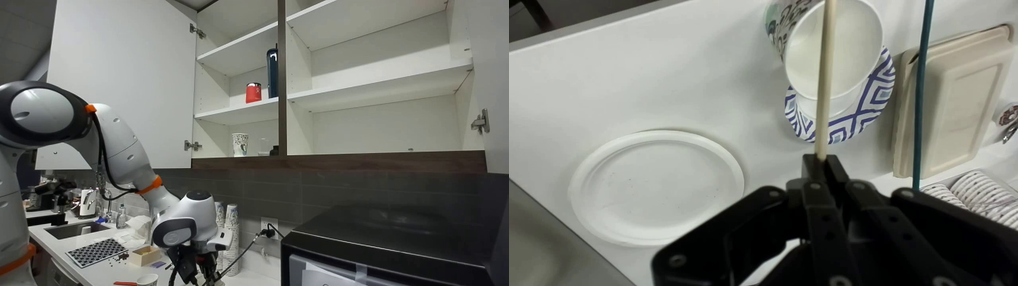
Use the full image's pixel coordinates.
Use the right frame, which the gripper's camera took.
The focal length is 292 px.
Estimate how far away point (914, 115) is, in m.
0.398
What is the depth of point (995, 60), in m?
0.354
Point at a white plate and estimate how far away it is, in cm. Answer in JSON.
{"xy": [656, 190], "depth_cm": 41.5}
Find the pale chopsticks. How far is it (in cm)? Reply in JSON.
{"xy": [825, 79], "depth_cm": 15.8}
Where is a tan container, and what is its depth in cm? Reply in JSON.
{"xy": [958, 107], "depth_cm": 38.7}
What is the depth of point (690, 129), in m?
0.375
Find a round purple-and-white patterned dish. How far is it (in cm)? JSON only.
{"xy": [882, 93], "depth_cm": 39.0}
